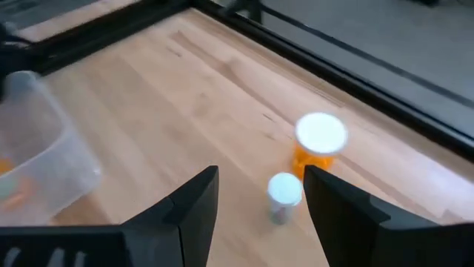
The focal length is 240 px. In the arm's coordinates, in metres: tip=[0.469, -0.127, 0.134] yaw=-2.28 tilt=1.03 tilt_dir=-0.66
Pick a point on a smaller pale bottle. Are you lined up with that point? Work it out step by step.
Smaller pale bottle: pixel (284, 194)
Spot straight below the gripper: (266, 247)
Gap right in the picture: about 0.014 m
Gap up in the picture: about 0.025 m
Picture right, in the arm's axes = (cos(yaw), sin(yaw)) = (cos(-2.28), sin(-2.28)) = (-0.651, -0.759)
Picture up, in the arm's axes = (-sin(yaw), cos(yaw)) = (0.759, -0.651)
Move = gap right * picture right + gap up * picture up = 0.014 * (-0.651, -0.759) + 0.025 * (0.759, -0.651) = (0.010, -0.027) m
New position = tip + move = (0.469, -0.127) + (0.010, -0.027) = (0.479, -0.154) m
Distance to move = sqrt(0.010^2 + (-0.027)^2) = 0.029 m
Lined up (within 0.02 m)? 0.029 >= 0.02, so no
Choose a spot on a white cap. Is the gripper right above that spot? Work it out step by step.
White cap: pixel (320, 141)
Spot straight below the gripper: (266, 247)
Gap right in the picture: about 0.049 m
Gap up in the picture: about 0.070 m
Picture right, in the arm's axes = (cos(yaw), sin(yaw)) = (cos(-2.28), sin(-2.28)) = (-0.651, -0.759)
Picture up, in the arm's axes = (-sin(yaw), cos(yaw)) = (0.759, -0.651)
Move = gap right * picture right + gap up * picture up = 0.049 * (-0.651, -0.759) + 0.070 * (0.759, -0.651) = (0.021, -0.083) m
New position = tip + move = (0.469, -0.127) + (0.021, -0.083) = (0.490, -0.210) m
Distance to move = sqrt(0.021^2 + (-0.083)^2) = 0.086 m
Lined up (within 0.02 m)? 0.086 >= 0.02, so no
